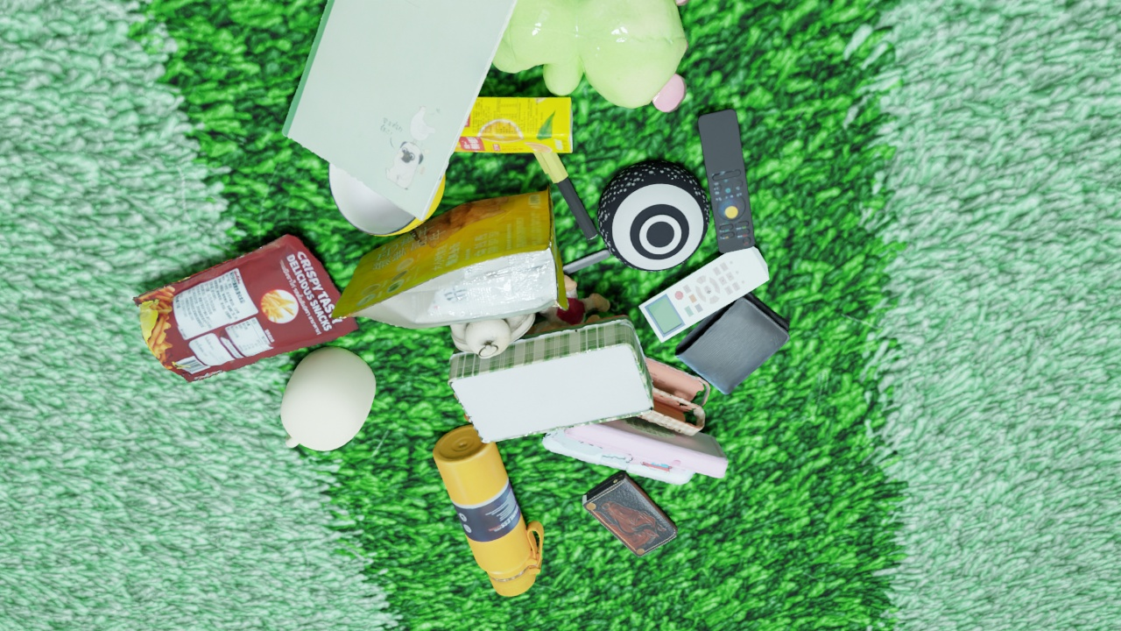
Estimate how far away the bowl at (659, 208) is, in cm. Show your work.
Edges: (597, 215), (709, 215)
Actual size parallel to the image plane ≈ 11.8 cm
Size in the image = 709 - 597 = 112 px
Focal length ≈ 800 px
Depth = focal length * actual size / size in the image = 800 * 11.8 / 112 = 84.3 cm
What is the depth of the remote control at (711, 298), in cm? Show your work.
Edges: (649, 325), (762, 256)
Actual size parallel to the image plane ≈ 14.9 cm
Size in the image = sqrt((762 - 649)^2 + (325 - 256)^2) = 132 px
Depth = focal length * actual size / size in the image = 800 * 14.9 / 132 = 90.3 cm
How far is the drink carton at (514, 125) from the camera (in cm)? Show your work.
Edges: (465, 125), (571, 124)
Actual size parallel to the image plane ≈ 10.5 cm
Size in the image = sqrt((571 - 465)^2 + (125 - 124)^2) = 106 px
Depth = focal length * actual size / size in the image = 800 * 10.5 / 106 = 79.2 cm
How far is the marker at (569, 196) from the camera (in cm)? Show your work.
Edges: (540, 146), (593, 238)
Actual size parallel to the image plane ≈ 11.3 cm
Size in the image = sqrt((593 - 540)^2 + (238 - 146)^2) = 106 px
Depth = focal length * actual size / size in the image = 800 * 11.3 / 106 = 85.3 cm
